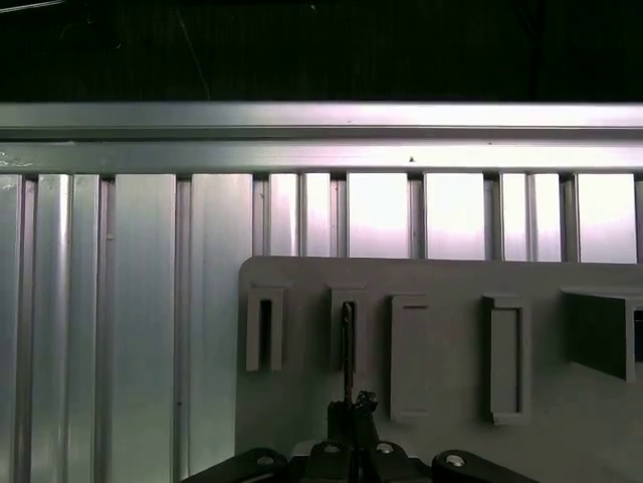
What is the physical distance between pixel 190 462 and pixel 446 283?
6.11 inches

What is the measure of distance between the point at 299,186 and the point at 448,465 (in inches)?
5.55

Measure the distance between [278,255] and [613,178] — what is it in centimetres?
17.7

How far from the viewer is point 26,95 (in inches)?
38.85

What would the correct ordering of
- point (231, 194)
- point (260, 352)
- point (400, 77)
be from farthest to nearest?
point (400, 77) → point (231, 194) → point (260, 352)

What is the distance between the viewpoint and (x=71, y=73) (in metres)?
0.988

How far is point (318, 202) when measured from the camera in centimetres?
20.2

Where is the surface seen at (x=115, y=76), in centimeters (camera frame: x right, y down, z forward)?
(-51.8, -42.3, 98.8)

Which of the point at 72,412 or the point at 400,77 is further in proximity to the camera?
the point at 400,77

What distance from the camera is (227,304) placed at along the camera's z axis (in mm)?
199

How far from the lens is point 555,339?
7.61 inches

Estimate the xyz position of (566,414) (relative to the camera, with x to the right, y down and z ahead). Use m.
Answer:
(0.120, 0.082, 0.192)

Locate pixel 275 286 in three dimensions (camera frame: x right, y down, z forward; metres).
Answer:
(-0.022, 0.020, 0.195)

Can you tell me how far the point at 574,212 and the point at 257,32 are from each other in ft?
3.240

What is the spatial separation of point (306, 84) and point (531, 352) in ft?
3.029

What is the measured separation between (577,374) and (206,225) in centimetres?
19.8

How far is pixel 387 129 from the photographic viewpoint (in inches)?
8.04

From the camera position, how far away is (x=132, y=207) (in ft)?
0.659

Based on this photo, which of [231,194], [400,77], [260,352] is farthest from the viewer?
[400,77]

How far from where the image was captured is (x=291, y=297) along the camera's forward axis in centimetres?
19.4

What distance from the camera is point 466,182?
0.203m

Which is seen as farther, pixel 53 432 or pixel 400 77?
pixel 400 77

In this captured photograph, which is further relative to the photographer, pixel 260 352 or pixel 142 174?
pixel 142 174
